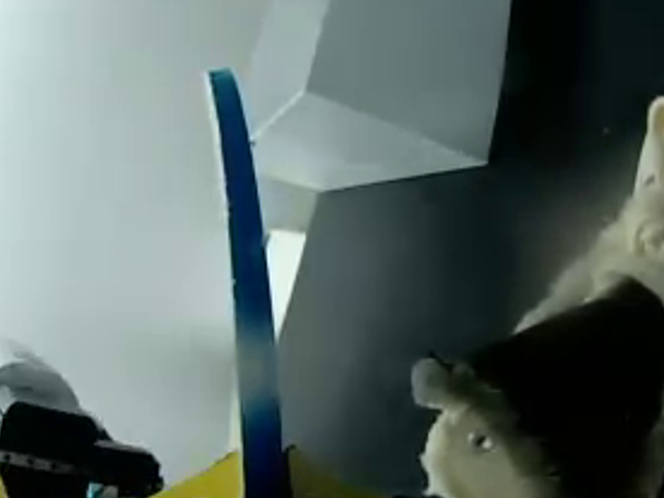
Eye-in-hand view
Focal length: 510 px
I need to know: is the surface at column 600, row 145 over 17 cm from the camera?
yes
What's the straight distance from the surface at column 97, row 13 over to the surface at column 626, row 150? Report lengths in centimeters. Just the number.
149.3
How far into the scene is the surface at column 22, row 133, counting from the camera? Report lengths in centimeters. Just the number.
124.8
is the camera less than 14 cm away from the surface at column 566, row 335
yes
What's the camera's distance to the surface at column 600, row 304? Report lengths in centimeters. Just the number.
12.1
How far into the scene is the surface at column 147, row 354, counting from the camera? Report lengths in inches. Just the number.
55.4
